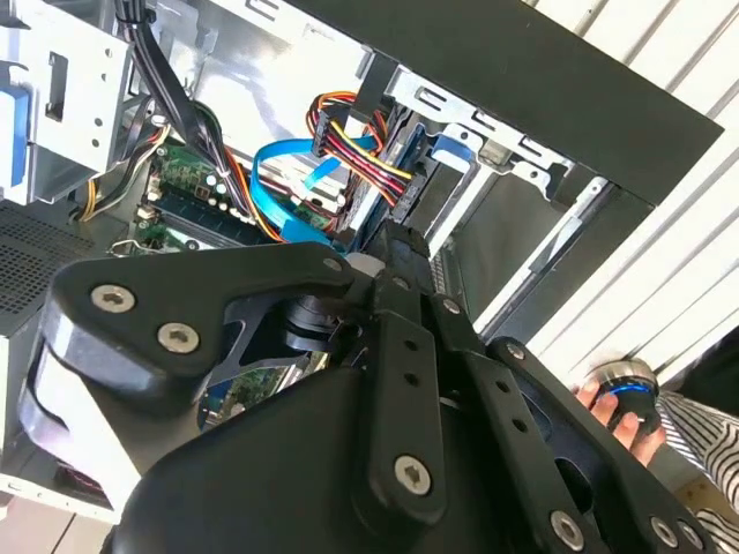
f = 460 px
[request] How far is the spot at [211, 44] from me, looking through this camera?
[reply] 0.270 meters
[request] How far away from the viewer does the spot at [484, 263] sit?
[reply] 0.314 meters
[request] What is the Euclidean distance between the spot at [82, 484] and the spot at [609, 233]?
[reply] 0.405 meters
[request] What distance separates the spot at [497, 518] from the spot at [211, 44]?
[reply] 0.287 meters
